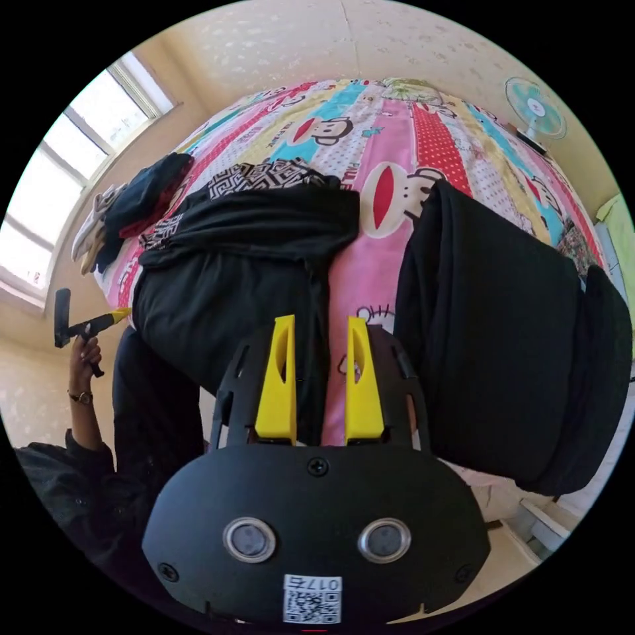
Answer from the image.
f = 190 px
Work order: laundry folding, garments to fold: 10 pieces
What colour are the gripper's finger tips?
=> The gripper's finger tips are yellow.
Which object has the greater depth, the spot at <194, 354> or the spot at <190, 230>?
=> the spot at <190, 230>
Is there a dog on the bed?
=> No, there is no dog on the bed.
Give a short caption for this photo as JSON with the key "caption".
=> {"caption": "Dark clothes laid out on a colourful patterned bedspread, seen from a gripper camera"}
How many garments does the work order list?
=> The work order lists 10 pieces to fold.
